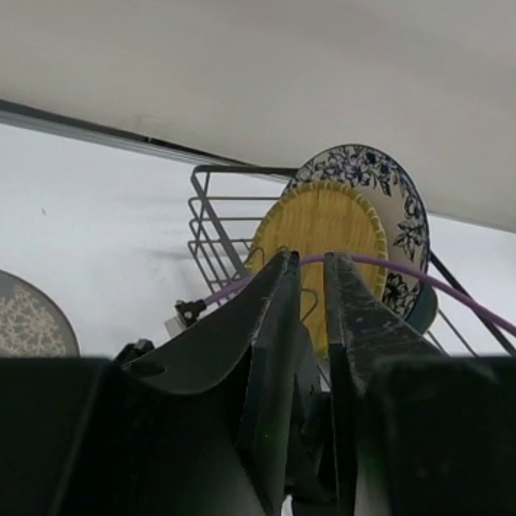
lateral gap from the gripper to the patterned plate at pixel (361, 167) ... Right by 4 centimetres
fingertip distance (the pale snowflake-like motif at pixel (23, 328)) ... 40 centimetres
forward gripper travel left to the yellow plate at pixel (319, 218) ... 26 centimetres
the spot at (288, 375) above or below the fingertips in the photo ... Below
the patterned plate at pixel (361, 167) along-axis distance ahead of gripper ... 30 centimetres
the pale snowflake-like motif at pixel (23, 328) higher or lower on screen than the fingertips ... Lower
